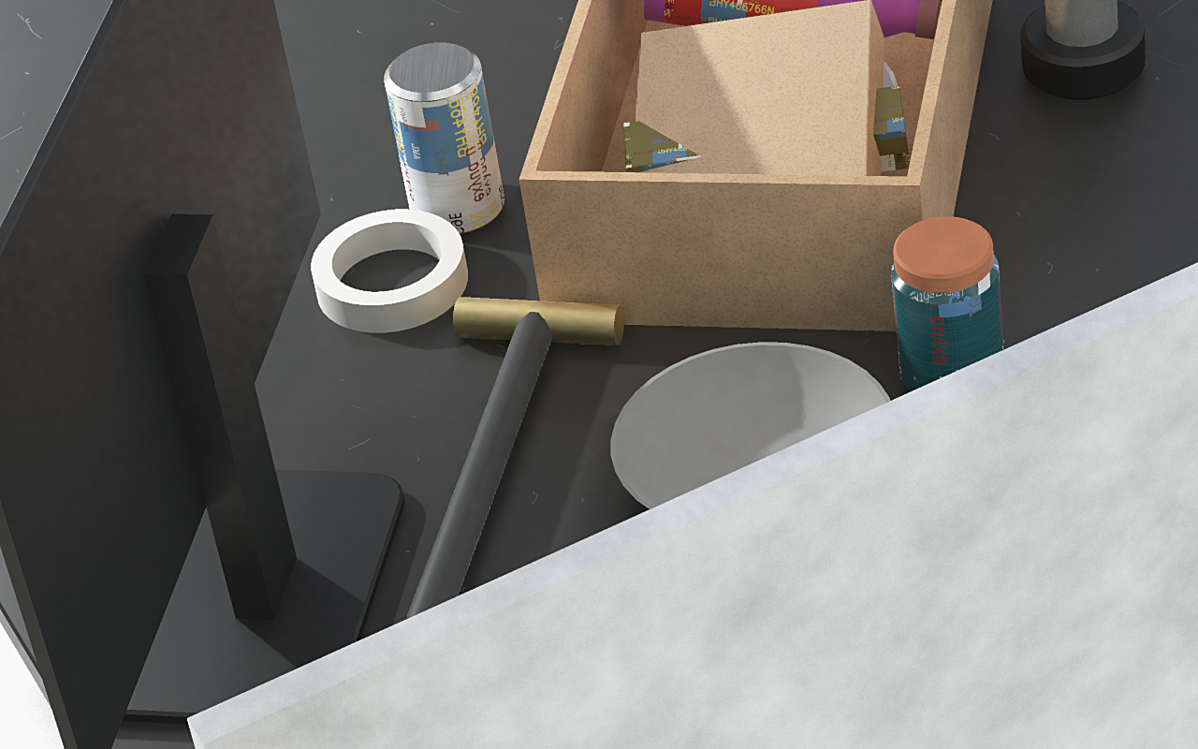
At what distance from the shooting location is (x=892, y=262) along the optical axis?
2.29m

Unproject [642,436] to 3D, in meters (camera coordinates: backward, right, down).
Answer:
(-2.244, 0.027, 0.039)

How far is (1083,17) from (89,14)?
775 mm

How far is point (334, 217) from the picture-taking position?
2.50 m

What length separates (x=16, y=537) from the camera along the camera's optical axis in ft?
6.02

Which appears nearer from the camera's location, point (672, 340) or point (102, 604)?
point (102, 604)

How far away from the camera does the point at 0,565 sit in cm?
225.7

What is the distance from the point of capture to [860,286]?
230.6 cm

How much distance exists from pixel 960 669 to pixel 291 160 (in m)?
0.63

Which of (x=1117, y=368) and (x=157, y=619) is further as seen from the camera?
(x=157, y=619)

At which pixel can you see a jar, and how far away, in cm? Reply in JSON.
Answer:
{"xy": [944, 299], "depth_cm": 220.3}

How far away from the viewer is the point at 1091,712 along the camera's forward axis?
1.93m

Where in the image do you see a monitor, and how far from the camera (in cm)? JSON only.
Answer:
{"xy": [161, 383], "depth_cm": 204.2}

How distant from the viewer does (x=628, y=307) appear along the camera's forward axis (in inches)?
92.69

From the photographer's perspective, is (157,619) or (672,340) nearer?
(157,619)

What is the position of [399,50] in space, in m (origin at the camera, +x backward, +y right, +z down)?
(-2.644, -0.148, -0.241)

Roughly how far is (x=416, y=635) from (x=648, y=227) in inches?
26.82

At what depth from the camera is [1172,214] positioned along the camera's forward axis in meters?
2.38

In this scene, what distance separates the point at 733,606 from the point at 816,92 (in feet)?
2.32
